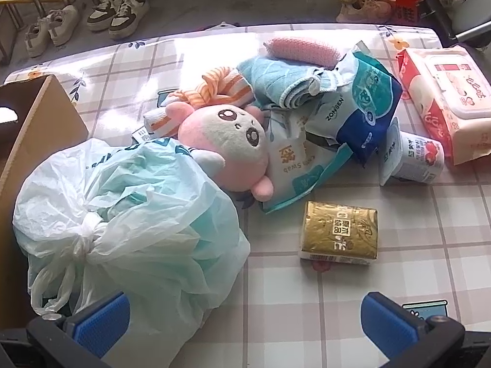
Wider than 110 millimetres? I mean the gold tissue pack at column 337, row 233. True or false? false
